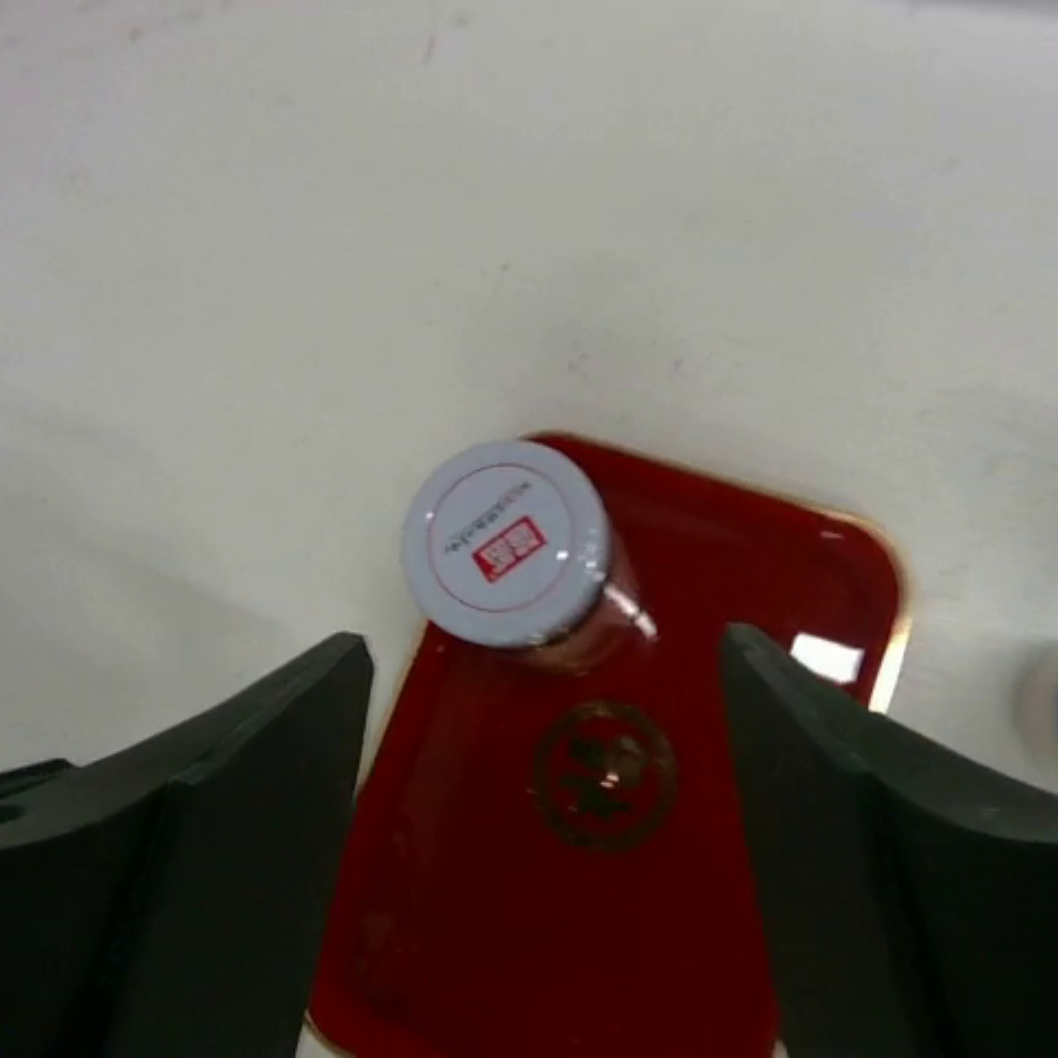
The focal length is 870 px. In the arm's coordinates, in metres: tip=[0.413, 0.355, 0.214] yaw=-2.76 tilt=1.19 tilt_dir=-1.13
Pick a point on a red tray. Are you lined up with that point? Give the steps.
Red tray: pixel (508, 924)
Spot straight below the gripper: (646, 738)
Offset right in the picture ≈ -0.054 m
Offset up in the picture ≈ -0.065 m
Picture right, in the arm's axes = (cos(yaw), sin(yaw)) = (cos(-2.76), sin(-2.76)) = (-0.928, -0.372)
Picture up, in the arm's axes = (-sin(yaw), cos(yaw)) = (0.372, -0.928)
Move = offset right × picture right + offset up × picture up = -0.054 × (-0.928, -0.372) + (-0.065) × (0.372, -0.928) = (0.026, 0.080) m
New position = tip + move = (0.413, 0.355) + (0.026, 0.080) = (0.439, 0.435) m
Distance to move = √(0.026² + 0.080²) = 0.084 m
Lined up (within 0.02 m)? 0.084 ≥ 0.02, so no
